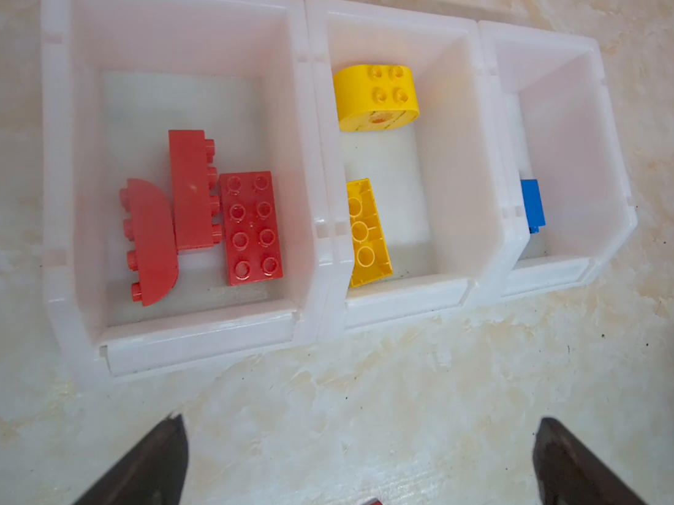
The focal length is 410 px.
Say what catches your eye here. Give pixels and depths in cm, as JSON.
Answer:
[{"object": "yellow brick", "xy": [366, 231], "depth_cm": 27.8}]

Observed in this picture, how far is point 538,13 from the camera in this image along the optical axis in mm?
392

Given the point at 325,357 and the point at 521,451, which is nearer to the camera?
the point at 325,357

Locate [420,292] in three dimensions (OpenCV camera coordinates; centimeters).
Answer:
(5.4, 2.2, 26.5)

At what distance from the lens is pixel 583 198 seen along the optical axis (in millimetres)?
320

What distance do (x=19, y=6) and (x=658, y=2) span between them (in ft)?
2.16

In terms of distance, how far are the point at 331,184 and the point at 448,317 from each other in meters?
0.16

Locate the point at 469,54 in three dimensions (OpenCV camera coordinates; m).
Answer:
(0.087, -0.123, 0.255)

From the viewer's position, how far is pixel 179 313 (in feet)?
0.84

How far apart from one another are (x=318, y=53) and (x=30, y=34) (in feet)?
0.57

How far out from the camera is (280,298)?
0.907 feet

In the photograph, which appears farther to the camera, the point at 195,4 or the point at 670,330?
the point at 670,330

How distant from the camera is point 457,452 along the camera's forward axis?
1.034 feet

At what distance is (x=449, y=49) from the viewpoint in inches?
10.60

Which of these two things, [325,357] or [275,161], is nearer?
[275,161]

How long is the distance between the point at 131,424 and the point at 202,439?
0.04m

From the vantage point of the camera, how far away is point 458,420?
317 mm

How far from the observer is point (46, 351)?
0.24m
